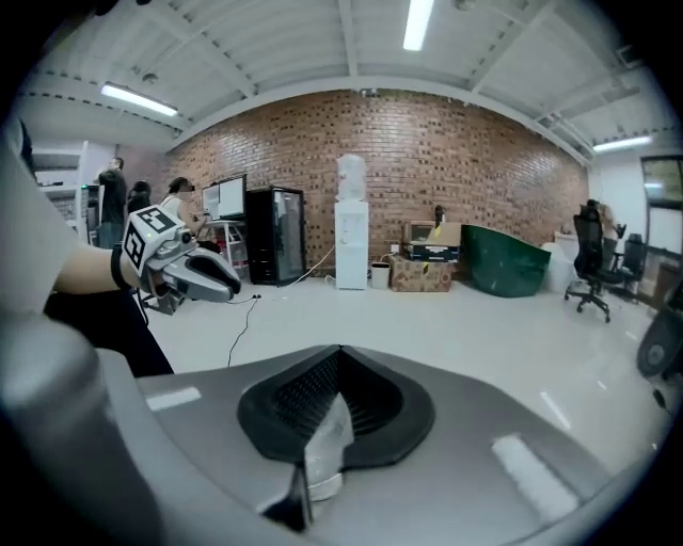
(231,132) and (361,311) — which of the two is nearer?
(361,311)

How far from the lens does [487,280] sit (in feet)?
4.361

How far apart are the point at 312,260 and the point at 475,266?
1.896m

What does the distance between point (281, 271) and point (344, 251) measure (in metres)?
0.739

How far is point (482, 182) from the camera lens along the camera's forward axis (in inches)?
58.62

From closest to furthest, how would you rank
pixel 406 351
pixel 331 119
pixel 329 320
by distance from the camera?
1. pixel 406 351
2. pixel 329 320
3. pixel 331 119

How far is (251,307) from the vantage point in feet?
3.917

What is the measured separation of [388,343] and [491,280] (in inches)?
54.06

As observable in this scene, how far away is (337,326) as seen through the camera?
3.233 ft

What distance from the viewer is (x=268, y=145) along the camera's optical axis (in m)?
1.695

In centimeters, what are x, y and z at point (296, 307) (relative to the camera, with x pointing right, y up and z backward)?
(-36.6, -32.2, -123.3)

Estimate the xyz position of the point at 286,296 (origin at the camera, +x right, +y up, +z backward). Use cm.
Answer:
(-51.4, -27.5, -142.9)

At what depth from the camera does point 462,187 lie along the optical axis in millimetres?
1552

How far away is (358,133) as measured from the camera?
61.55 inches

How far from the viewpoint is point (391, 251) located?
6.048ft

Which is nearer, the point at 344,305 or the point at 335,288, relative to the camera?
the point at 344,305

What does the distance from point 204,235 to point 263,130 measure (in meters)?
1.657

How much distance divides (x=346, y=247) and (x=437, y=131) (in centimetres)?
183.2

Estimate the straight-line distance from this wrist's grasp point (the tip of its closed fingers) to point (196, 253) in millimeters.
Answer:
261

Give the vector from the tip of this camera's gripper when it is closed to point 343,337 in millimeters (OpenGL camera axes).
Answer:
(12, -352, -776)

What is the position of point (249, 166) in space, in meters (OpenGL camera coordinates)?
(-1.255, 1.356, -1.790)

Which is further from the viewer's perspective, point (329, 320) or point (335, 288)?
point (335, 288)

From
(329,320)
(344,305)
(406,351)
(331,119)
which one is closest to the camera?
(406,351)

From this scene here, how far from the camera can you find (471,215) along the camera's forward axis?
5.289ft

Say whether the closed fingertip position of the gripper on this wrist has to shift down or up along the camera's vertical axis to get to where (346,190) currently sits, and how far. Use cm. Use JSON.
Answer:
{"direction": "up", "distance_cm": 76.7}

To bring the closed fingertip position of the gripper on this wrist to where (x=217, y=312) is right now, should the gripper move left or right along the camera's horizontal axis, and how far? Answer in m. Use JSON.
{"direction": "left", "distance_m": 0.981}

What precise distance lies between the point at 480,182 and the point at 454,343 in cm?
198.8
